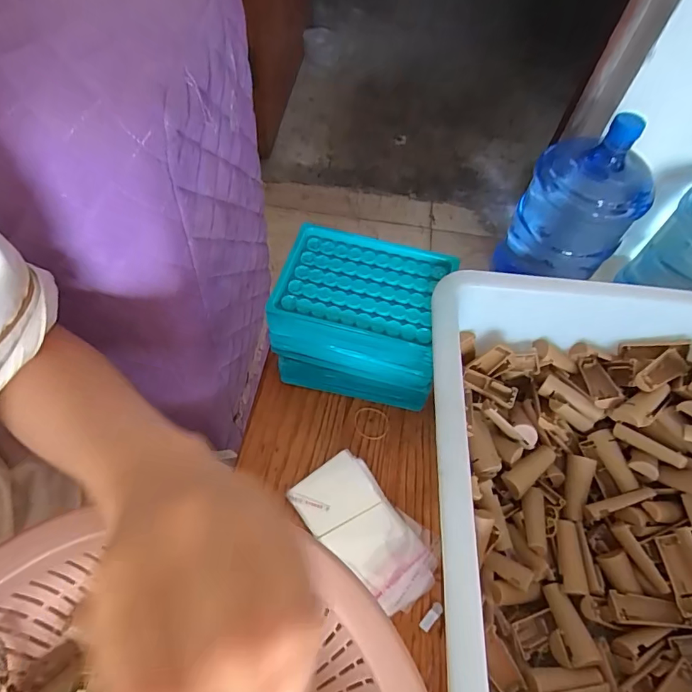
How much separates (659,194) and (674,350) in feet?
2.88

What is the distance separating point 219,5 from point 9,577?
15.05 inches

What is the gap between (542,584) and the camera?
0.33 m

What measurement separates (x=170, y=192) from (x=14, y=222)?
107 mm

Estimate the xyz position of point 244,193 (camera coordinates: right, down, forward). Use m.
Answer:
(-0.094, -0.140, 0.431)

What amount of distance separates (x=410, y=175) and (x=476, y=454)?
3.894ft

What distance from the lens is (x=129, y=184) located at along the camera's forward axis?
0.905 feet

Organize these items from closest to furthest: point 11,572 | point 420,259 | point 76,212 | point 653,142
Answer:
point 11,572 < point 76,212 < point 420,259 < point 653,142

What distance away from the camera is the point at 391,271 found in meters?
0.37

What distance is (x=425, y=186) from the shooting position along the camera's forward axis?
133.2cm

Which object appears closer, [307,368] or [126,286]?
[126,286]

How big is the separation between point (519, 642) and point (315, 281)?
11.26 inches

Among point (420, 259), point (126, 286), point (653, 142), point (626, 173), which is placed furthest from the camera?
point (653, 142)

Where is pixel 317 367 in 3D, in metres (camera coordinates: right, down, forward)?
(-0.024, 0.018, 0.391)

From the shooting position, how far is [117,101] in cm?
25.5

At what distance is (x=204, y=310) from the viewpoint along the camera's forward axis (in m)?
0.39

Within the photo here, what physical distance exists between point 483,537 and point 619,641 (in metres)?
0.11

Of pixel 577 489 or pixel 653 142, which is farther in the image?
pixel 653 142

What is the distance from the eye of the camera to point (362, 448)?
1.329 feet

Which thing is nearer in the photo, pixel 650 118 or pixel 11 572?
pixel 11 572

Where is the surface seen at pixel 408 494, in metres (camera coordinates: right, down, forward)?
(0.052, 0.123, 0.383)

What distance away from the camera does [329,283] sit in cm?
35.9

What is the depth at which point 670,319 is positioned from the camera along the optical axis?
360 millimetres
